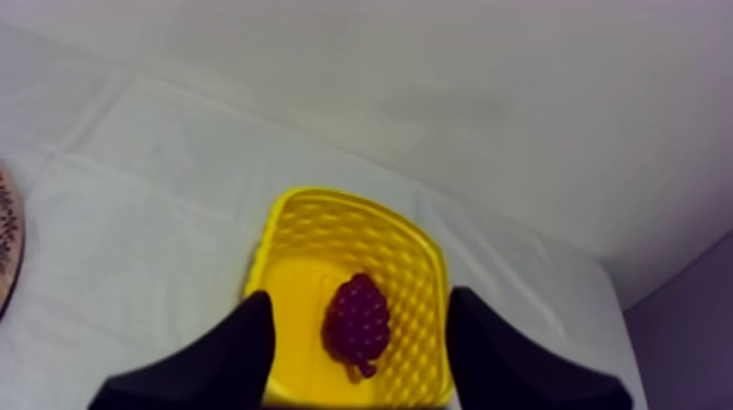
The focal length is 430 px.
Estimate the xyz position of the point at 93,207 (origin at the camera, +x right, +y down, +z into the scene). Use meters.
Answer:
(-0.303, 0.001, 0.378)

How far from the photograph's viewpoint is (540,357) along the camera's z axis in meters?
0.081

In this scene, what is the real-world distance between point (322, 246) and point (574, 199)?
0.463 meters

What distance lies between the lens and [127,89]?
499mm

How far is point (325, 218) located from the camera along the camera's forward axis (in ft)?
1.395

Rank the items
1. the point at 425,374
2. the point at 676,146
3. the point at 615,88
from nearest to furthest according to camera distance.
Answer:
the point at 425,374
the point at 615,88
the point at 676,146

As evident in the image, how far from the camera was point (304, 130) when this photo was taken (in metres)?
0.600

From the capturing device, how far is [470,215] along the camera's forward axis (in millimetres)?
663

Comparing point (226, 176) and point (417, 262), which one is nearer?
point (417, 262)

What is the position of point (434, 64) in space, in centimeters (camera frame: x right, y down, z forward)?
(7.4, -18.6, 53.2)

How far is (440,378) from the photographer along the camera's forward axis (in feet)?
1.108

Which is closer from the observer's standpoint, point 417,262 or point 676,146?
point 417,262

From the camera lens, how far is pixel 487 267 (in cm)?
60.1

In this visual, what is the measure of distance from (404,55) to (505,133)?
19.2cm

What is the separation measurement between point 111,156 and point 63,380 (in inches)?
10.52

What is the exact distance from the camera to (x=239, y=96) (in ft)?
1.850

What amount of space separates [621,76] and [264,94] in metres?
0.515

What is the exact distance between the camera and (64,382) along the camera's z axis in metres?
0.263

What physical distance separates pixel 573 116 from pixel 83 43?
2.435 feet

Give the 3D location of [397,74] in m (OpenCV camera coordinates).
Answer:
(0.026, -0.175, 0.544)

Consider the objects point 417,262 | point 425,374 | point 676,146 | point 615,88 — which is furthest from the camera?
point 676,146

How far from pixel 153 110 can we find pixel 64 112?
126 mm

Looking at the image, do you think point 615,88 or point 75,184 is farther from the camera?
point 615,88
